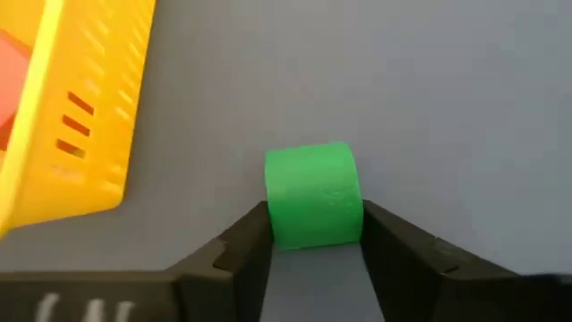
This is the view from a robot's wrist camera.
How far is the spot seen at 313,194 from where the picture was taken? Answer in a sentence.
By my estimate, the spot seen at 313,194 is 0.093 m from the camera.

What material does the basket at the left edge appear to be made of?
Plastic

How far is point 454,113 from me, looking through this camera? Answer in a sentence.
By my estimate, point 454,113 is 0.114 m from the camera.

Point 224,209 is how far from the camera? Answer in a sentence.
Point 224,209 has a depth from the camera of 0.108 m.

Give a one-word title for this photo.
Grasping

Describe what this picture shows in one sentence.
Dark gripper fingers are positioned around a small green block on a plain grey surface, with part of a yellow slotted basket visible at the left.

What's the range from the camera to point 550,73? Answer in a sentence.
Seen from the camera, point 550,73 lies at a depth of 0.117 m.

